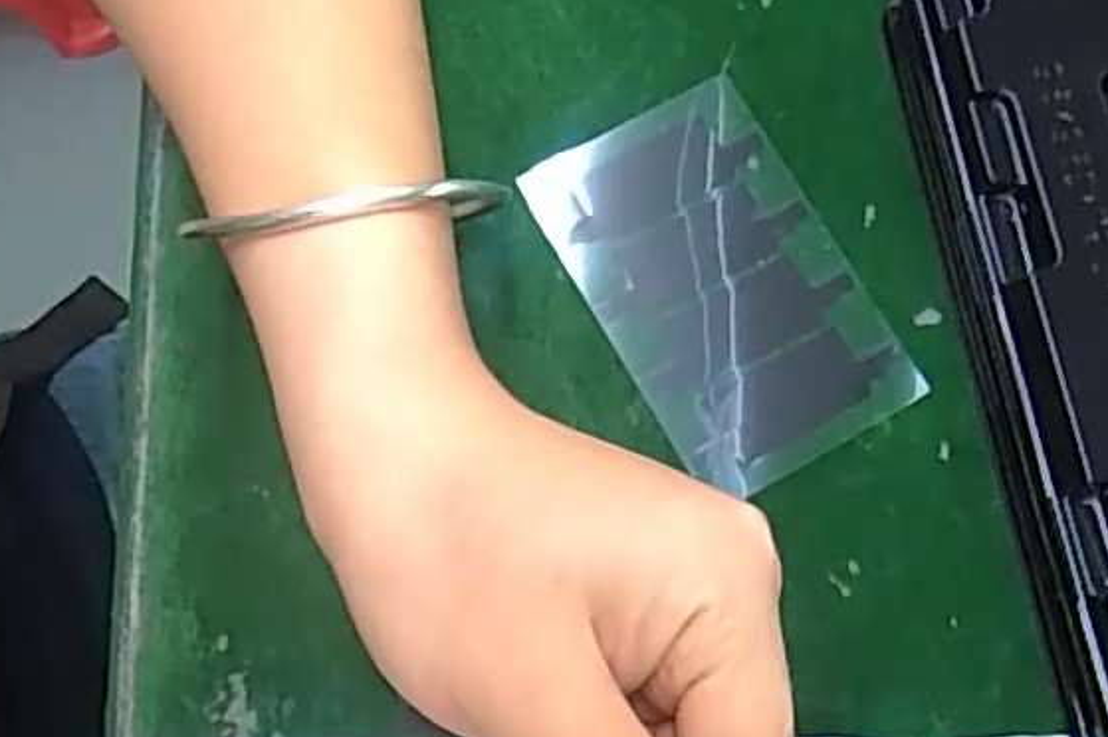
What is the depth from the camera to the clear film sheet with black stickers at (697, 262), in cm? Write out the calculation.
Opposite edges: (623, 123), (822, 456)
Actual span parallel to the image plane ≈ 9.4 cm
Span in the image = √((822 - 623)² + (456 - 123)²) = 388 px
Focal length ≈ 1110 px
Distance = focal length × actual span / span in the image = 1110 × 9.4 / 388 = 26.9 cm
